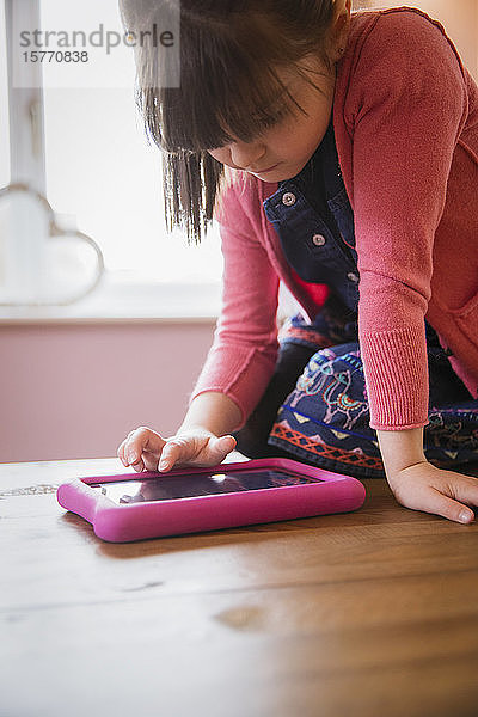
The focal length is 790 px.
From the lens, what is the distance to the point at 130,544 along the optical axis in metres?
0.65

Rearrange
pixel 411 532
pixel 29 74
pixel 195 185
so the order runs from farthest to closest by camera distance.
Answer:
pixel 29 74 → pixel 195 185 → pixel 411 532

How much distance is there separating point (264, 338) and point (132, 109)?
2.97 ft

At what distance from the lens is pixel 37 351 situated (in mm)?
1670

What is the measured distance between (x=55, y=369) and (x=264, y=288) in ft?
2.35

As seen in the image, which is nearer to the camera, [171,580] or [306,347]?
[171,580]

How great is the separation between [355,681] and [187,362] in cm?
135

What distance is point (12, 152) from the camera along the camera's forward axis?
174 cm

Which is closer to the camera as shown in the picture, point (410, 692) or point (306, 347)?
point (410, 692)

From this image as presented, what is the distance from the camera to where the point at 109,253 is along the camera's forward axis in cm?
179

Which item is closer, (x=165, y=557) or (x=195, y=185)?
(x=165, y=557)

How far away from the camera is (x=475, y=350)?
916mm

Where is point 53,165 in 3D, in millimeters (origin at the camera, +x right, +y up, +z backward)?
(-412, 428, -1753)

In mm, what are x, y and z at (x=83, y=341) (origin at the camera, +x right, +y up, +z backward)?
(-333, 37, -1688)

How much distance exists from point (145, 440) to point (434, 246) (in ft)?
1.31

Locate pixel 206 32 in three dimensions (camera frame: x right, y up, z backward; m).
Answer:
(-0.03, 0.28, -0.68)

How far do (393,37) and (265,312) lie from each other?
1.38 feet

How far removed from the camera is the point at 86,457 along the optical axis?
1.69 metres

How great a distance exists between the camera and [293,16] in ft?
2.35

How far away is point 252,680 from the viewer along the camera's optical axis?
411mm

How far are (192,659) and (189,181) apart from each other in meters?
0.58

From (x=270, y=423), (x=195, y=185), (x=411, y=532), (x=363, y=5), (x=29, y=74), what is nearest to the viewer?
(x=411, y=532)

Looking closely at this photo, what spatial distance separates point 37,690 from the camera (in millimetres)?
407
